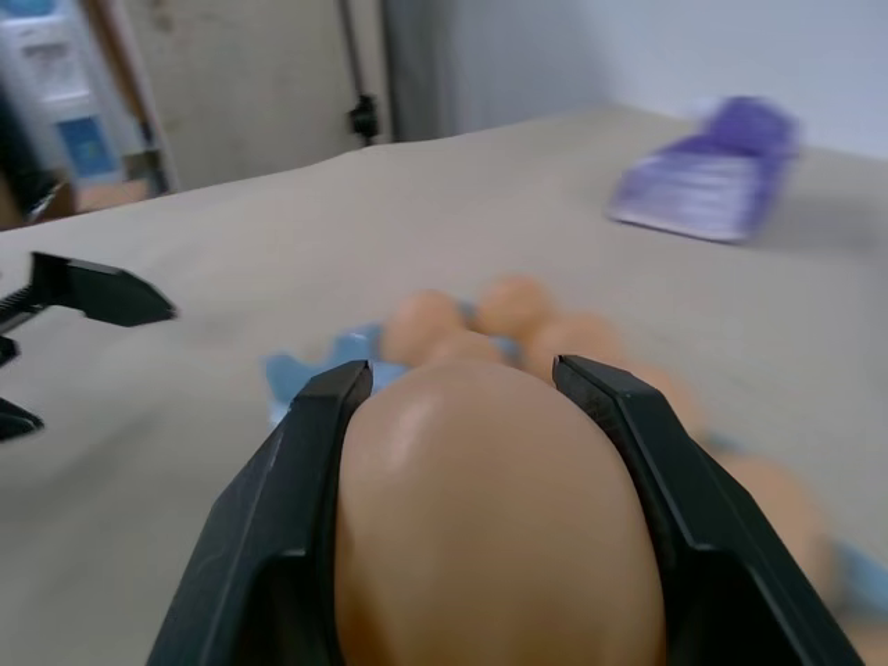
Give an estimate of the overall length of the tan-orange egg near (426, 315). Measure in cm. about 4.5 centimetres
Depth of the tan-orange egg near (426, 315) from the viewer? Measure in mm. about 255 millimetres
